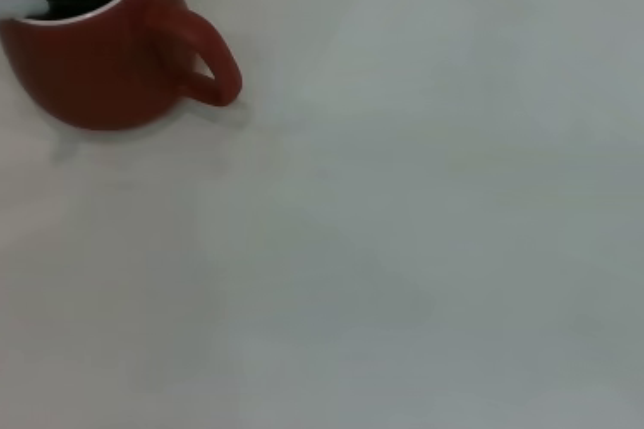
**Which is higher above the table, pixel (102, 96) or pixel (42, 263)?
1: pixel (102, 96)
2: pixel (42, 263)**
1: pixel (102, 96)

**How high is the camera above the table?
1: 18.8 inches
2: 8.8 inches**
1: 18.8 inches

